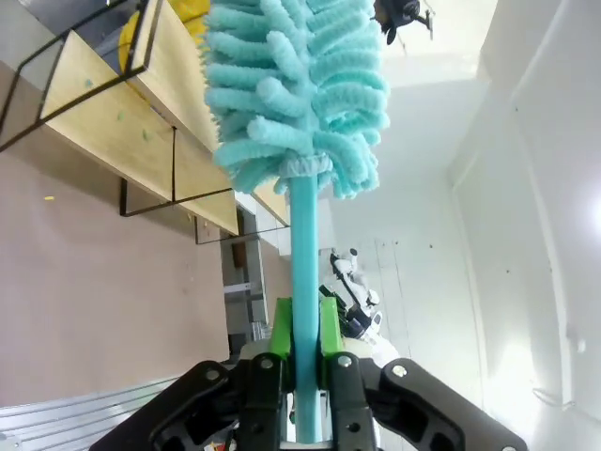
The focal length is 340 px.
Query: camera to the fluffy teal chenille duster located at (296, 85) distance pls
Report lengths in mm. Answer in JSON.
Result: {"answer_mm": 105}
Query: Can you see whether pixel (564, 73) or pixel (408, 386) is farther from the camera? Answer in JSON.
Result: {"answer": "pixel (564, 73)"}
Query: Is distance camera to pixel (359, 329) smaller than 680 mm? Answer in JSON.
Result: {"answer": false}
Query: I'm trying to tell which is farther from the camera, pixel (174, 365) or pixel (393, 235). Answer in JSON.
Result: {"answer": "pixel (393, 235)"}
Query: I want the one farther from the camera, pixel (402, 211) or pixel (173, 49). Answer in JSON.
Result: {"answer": "pixel (402, 211)"}
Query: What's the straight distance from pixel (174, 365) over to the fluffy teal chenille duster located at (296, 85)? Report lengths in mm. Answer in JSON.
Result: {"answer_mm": 953}
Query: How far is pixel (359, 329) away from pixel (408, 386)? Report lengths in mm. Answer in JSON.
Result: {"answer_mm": 870}
